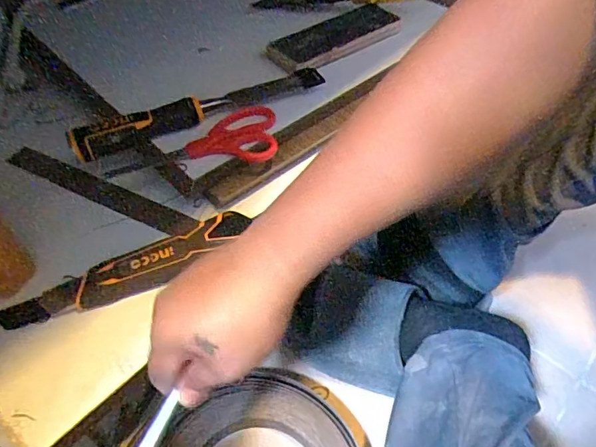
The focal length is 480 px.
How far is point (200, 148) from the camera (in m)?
0.476
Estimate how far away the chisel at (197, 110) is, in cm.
49.8
